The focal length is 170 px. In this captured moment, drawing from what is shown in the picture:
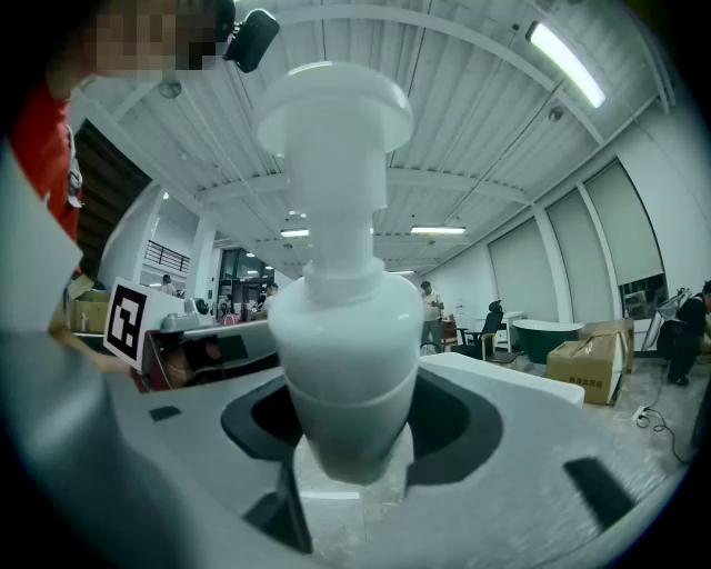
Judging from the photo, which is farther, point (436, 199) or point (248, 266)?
point (248, 266)

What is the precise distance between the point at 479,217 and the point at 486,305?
219.0cm

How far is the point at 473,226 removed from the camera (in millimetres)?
3459

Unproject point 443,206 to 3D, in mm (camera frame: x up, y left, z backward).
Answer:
(1424, -1639, -2803)

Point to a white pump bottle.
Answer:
[340, 323]

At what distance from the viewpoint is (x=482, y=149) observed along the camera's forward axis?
1.500m

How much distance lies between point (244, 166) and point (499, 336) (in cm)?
520.4

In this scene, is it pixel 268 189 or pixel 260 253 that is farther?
pixel 260 253

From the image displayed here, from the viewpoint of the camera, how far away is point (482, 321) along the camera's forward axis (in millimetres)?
3420

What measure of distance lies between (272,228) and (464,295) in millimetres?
5382

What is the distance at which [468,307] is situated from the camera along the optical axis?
4.331m

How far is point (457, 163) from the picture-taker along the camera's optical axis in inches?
71.54

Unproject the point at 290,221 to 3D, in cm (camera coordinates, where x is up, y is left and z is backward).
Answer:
(119.7, 132.7, -311.7)

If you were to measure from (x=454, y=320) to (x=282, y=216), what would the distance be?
550.8 cm

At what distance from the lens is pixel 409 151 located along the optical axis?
1.707 metres

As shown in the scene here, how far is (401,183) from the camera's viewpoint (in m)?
2.041

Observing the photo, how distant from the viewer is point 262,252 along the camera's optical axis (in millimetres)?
4439
